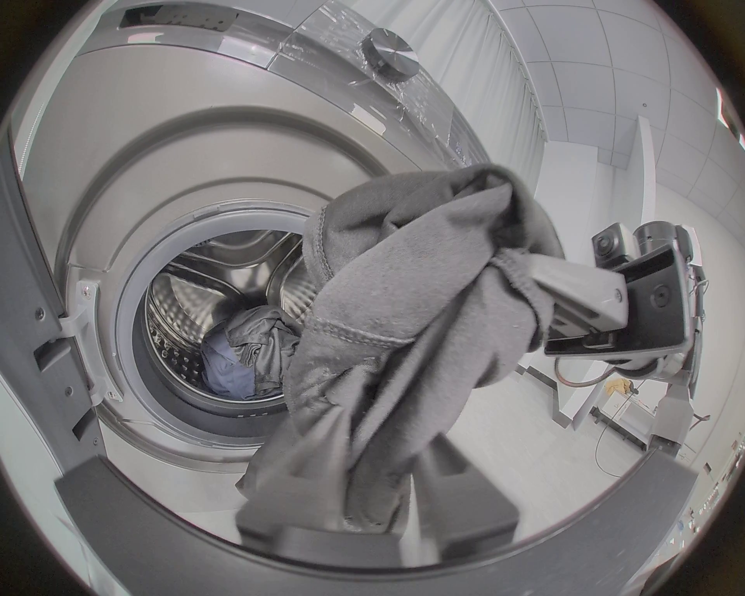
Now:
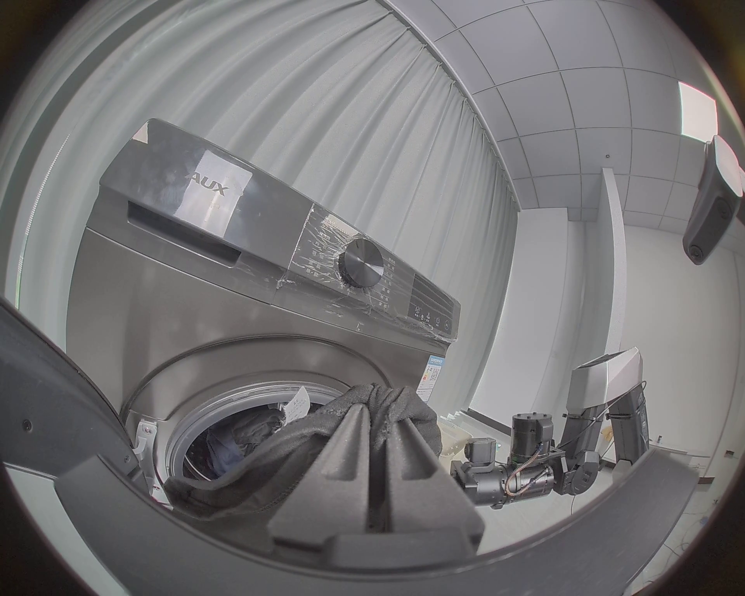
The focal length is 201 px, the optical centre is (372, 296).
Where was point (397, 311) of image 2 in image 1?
[436, 131]
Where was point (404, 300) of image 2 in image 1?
[443, 125]
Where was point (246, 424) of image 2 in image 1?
[242, 323]
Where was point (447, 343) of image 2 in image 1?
hidden
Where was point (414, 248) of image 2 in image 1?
hidden
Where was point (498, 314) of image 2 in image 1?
hidden
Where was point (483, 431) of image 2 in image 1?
hidden
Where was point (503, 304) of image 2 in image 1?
hidden
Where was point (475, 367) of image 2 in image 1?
hidden
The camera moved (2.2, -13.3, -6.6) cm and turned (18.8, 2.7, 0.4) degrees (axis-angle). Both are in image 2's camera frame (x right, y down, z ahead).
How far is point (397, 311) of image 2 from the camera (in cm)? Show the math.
Match in image 1: (436, 131)
Lens distortion: too large to triangulate
Depth ≈ 29.2 cm
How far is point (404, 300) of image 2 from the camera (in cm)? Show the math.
Match in image 1: (443, 125)
Lens distortion: too large to triangulate
Depth ≈ 30.2 cm
